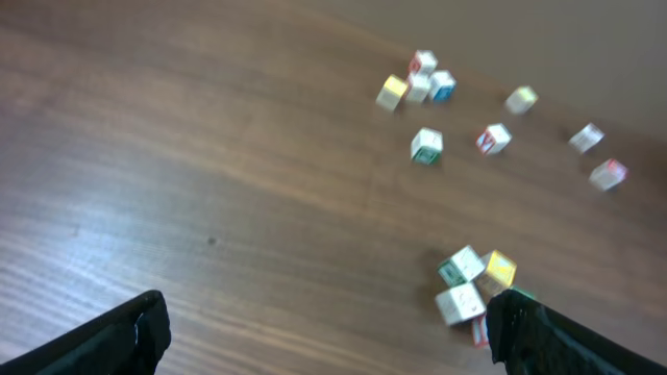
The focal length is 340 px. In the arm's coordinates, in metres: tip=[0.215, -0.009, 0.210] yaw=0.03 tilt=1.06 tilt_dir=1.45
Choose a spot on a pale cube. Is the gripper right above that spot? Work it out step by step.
Pale cube: at (460, 302)
Going straight down, the gripper lands at: (261, 373)
Gap right in the image ≈ 0.181 m
Gap up in the image ≈ 0.063 m
Image right, in the arm's axes = (cos(yaw), sin(yaw)) = (cos(0.03), sin(0.03)) = (1.000, 0.030)
Image up, in the arm's axes = (-sin(yaw), cos(yaw)) = (-0.030, 1.000)
Move = gap right · image right + gap up · image up = 0.181 · (1.000, 0.030) + 0.063 · (-0.030, 1.000) = (0.179, 0.068) m
New position = tip + move = (0.215, -0.009) + (0.179, 0.068) = (0.394, 0.059) m
Distance to move = √(0.179² + 0.068²) = 0.191 m
Lined up (within 0.02 m)? 0.191 ≥ 0.02, so no
